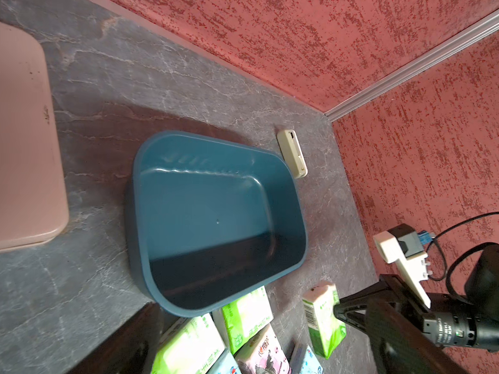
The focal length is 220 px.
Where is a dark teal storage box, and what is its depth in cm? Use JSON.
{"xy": [216, 236], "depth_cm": 28.9}
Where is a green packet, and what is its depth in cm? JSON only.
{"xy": [327, 329], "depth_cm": 28.3}
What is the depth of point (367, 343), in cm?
53.5
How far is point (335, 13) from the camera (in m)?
0.420
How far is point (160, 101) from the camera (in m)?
0.288
